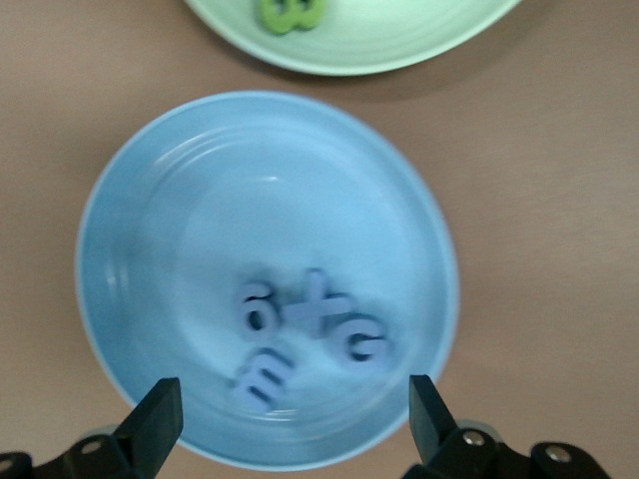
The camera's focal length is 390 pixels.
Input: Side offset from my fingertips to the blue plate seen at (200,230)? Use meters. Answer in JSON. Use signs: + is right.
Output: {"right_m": -0.058}
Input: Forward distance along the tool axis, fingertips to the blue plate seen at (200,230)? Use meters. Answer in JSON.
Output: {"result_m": 0.066}
